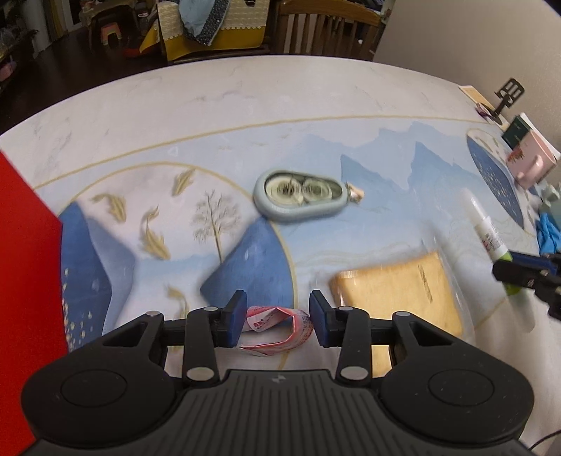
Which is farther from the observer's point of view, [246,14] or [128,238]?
[246,14]

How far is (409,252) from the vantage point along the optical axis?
0.23 meters

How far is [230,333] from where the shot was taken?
0.327 ft

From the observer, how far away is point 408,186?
0.870 feet

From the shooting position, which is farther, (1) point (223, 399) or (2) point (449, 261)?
(2) point (449, 261)

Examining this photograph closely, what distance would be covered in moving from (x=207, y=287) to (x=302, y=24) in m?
1.03

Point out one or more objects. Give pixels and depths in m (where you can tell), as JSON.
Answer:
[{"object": "folded pink paper slip", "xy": [301, 328]}, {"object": "grey-green tape dispenser", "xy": [300, 196], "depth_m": 0.218}]

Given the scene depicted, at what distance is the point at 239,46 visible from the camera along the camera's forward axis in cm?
140.7

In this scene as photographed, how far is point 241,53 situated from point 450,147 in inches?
66.07

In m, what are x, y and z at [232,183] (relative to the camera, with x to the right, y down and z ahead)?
(-0.041, -0.046, 0.233)

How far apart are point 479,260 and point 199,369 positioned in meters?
0.30

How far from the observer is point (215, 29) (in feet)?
3.81

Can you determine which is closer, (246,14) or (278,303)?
(278,303)

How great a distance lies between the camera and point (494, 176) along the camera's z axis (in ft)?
1.05

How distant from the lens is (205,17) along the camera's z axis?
106.7 centimetres

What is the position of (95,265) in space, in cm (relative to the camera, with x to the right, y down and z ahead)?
(-15.1, 2.5, 17.9)

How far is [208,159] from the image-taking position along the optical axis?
0.796ft

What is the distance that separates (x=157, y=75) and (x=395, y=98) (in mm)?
374
